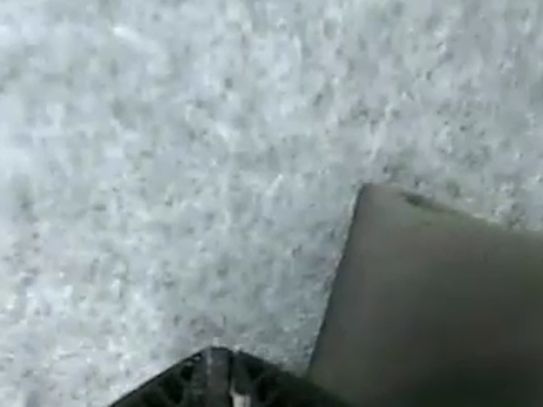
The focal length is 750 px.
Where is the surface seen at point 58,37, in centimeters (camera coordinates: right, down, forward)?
(-2.9, -2.3, 10.4)

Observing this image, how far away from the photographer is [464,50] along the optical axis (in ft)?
0.369

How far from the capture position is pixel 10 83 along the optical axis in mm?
105

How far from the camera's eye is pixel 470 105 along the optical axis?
114 millimetres

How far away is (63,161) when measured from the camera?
0.108 m

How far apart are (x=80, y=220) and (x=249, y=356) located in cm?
3.3

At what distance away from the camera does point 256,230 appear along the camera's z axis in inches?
4.46

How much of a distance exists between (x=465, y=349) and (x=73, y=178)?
66 mm

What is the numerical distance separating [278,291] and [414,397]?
29 millimetres

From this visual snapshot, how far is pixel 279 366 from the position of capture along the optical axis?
0.117 metres

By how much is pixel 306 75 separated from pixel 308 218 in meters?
0.021

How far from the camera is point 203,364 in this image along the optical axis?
0.373 feet

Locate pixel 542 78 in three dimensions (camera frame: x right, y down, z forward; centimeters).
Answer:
(4.0, -1.8, 11.5)

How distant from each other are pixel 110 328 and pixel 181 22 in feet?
0.151

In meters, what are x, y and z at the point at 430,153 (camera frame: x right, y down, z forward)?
(0.024, -0.007, 0.115)

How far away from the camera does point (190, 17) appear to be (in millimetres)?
106

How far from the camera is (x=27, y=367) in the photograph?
0.112 metres
